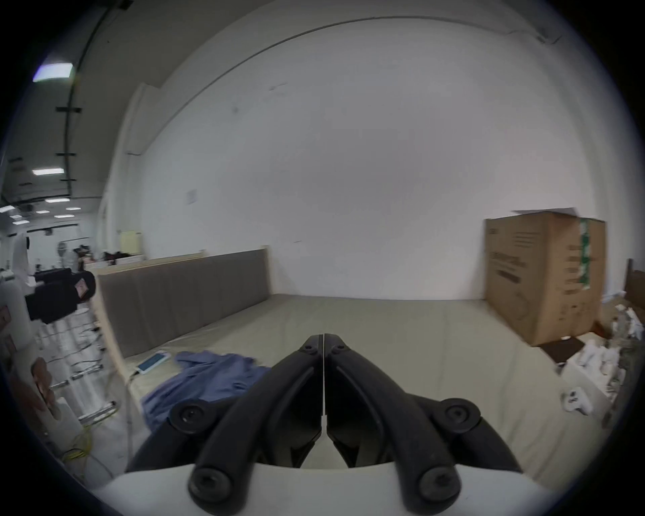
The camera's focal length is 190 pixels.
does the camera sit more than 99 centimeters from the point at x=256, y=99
Yes
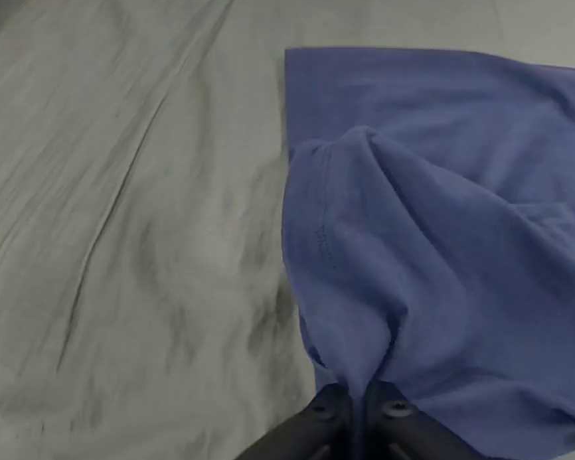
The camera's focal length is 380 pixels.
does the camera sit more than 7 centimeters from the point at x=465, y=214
Yes
